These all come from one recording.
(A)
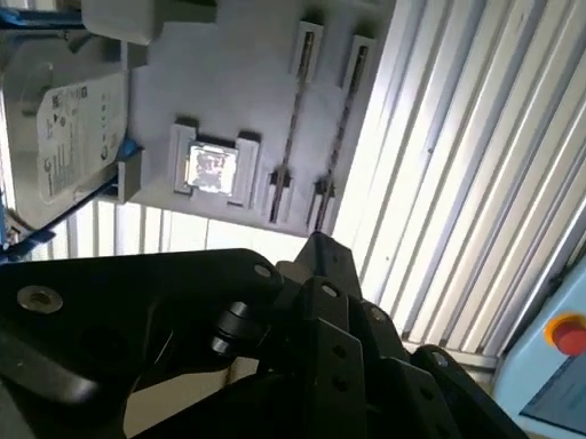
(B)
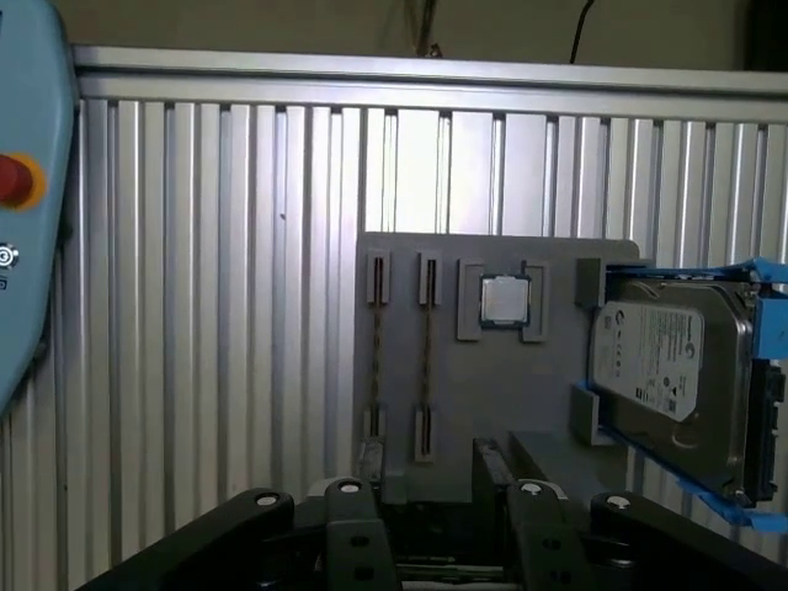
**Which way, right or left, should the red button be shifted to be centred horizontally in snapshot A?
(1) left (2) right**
1

